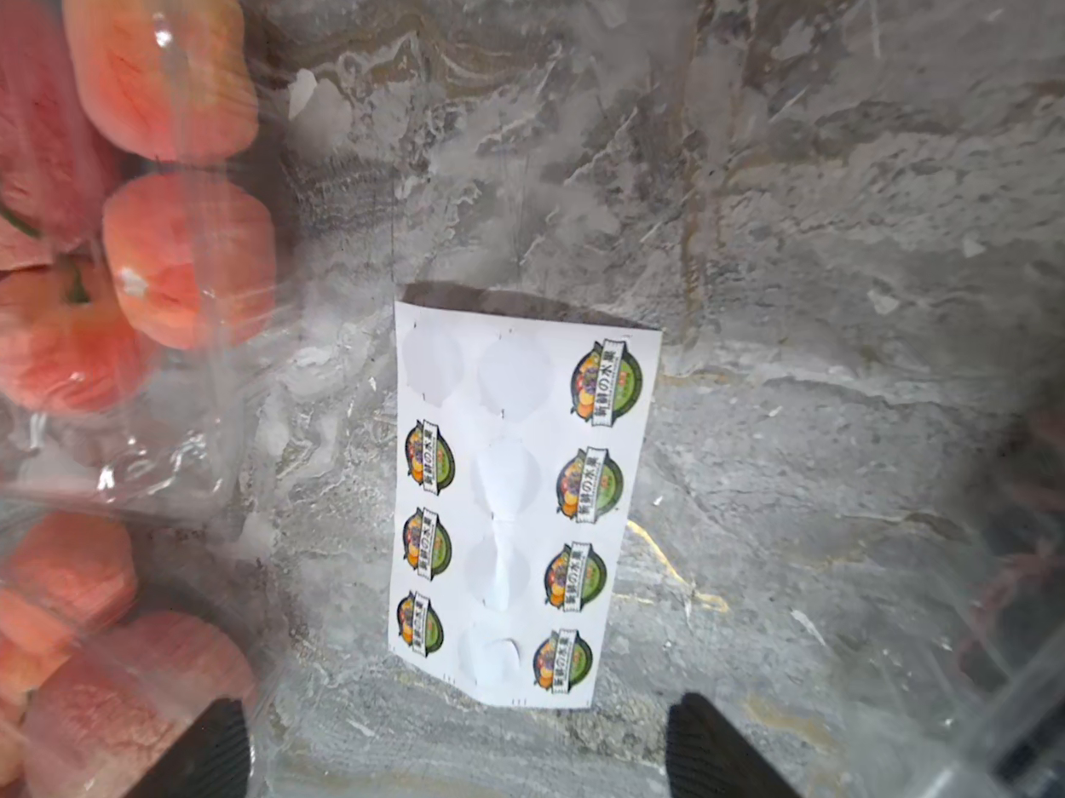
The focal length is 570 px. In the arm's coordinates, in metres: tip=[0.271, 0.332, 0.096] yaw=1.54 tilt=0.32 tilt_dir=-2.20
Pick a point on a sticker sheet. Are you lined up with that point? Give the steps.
Sticker sheet: pixel (518, 504)
Where the gripper would land: (539, 502)
Error right in the image ≈ -0.006 m
Error up in the image ≈ -0.001 m
Image right, in the arm's axes = (cos(yaw), sin(yaw)) = (cos(1.54), sin(1.54)) = (0.031, 1.000)
Image up, in the arm's axes = (-sin(yaw), cos(yaw)) = (-1.000, 0.031)
Move = error right × image right + error up × image up = -0.006 × (0.031, 1.000) + (-0.001) × (-1.000, 0.031) = (0.001, -0.006) m
New position = tip + move = (0.271, 0.332) + (0.001, -0.006) = (0.272, 0.326) m
Length of the move = √(0.001² + (-0.006)²) = 0.006 m
Lined up (within 0.02 m)? 0.006 < 0.02, so yes
